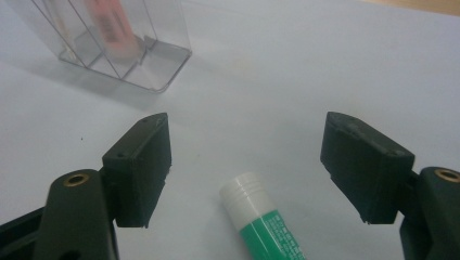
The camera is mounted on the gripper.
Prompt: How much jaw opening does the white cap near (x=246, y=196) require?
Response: Maybe 24mm.

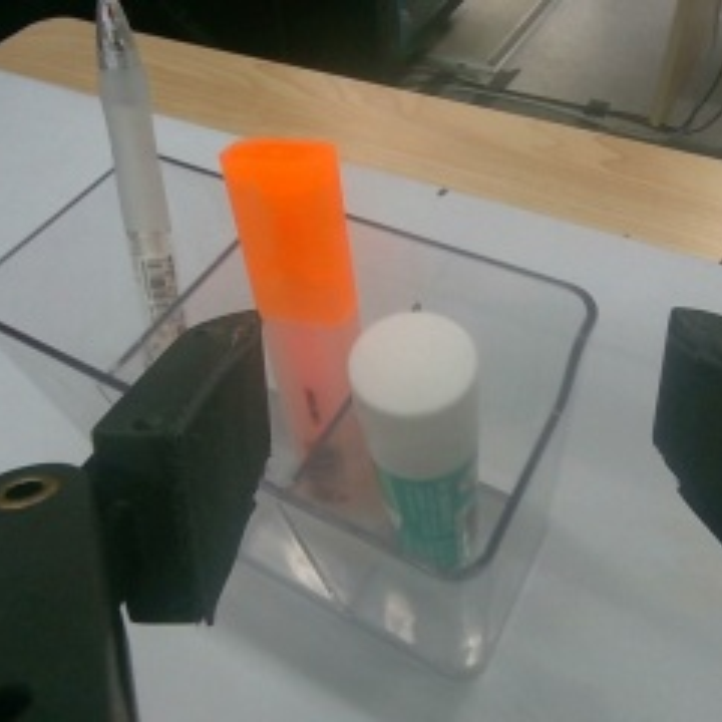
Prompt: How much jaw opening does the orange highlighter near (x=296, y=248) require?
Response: Maybe 24mm.

